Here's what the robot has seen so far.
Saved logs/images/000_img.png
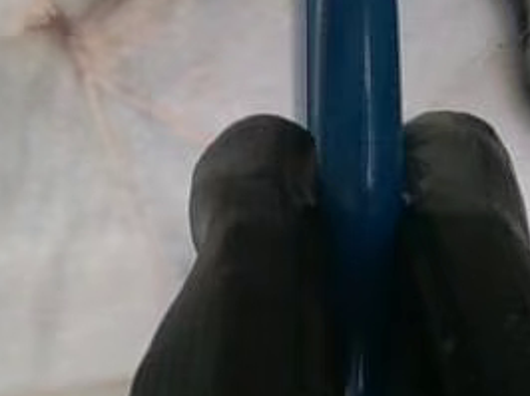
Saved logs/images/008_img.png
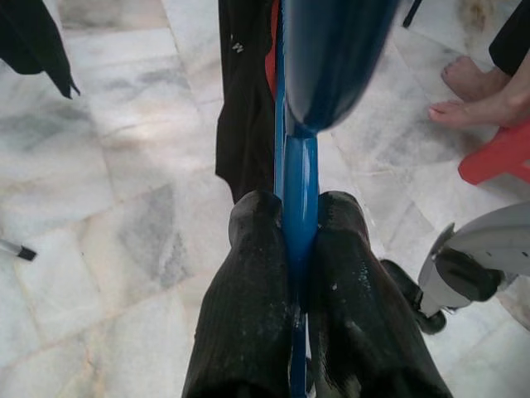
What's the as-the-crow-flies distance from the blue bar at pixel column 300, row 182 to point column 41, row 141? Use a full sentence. The straight-line distance between the blue bar at pixel column 300, row 182 and point column 41, row 141 is 99.2 centimeters.
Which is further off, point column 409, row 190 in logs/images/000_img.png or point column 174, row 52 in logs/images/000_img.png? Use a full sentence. Of point column 409, row 190 in logs/images/000_img.png and point column 174, row 52 in logs/images/000_img.png, the one farther from the camera is point column 174, row 52 in logs/images/000_img.png.
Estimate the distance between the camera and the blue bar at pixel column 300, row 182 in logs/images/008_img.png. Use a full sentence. The camera sees the blue bar at pixel column 300, row 182 in logs/images/008_img.png at a depth of 7.8 centimeters.
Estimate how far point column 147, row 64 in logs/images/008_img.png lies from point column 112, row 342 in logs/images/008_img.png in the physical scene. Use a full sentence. Taking depth into account, point column 112, row 342 in logs/images/008_img.png and point column 147, row 64 in logs/images/008_img.png are 73.0 centimeters apart.
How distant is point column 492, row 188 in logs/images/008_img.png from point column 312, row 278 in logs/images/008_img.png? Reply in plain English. Straight-line distance, point column 312, row 278 in logs/images/008_img.png to point column 492, row 188 in logs/images/008_img.png: 101.0 centimeters.
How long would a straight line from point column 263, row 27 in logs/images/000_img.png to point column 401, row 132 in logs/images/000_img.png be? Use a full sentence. The distance of point column 263, row 27 in logs/images/000_img.png from point column 401, row 132 in logs/images/000_img.png is about 50.8 centimeters.
